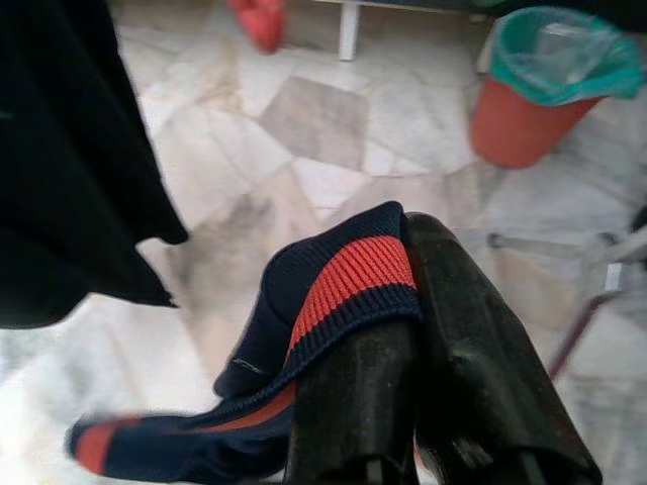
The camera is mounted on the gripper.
What depth would a depth sensor at the camera report for the dark navy garment at (x=302, y=332)? Give it in centimeters. A rough figure will do. Tell me briefly. That's 6 cm.
Which is the more distant of point (x=224, y=244) and point (x=170, y=82)? Tell me briefly. Point (x=170, y=82) is more distant.
From where the camera stands, is point (x=242, y=162) or point (x=87, y=372) closer? Tell me briefly. Point (x=87, y=372) is nearer the lens.
Which of the two, point (x=627, y=413) or point (x=176, y=121), is further from the camera? Tell me briefly. The farther one is point (x=176, y=121).
What is the true 3D distance from the dark navy garment at (x=302, y=332) to point (x=27, y=428)? Give it in centimeters. A rough figure will do. Tell me briefly. roughly 85 cm
Camera-to-point (x=27, y=428) range? Give it in centimeters. A rough figure will do. Tell me briefly. Somewhere near 68 cm.
